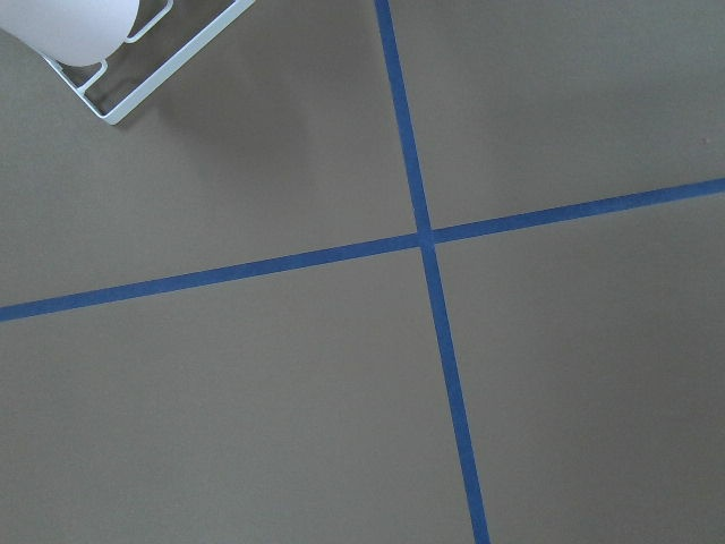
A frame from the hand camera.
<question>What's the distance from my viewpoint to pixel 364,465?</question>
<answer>35.5 cm</answer>
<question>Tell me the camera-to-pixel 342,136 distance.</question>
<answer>36.6 cm</answer>
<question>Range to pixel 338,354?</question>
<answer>35.9 cm</answer>
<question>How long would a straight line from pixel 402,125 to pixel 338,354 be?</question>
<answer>16.4 cm</answer>
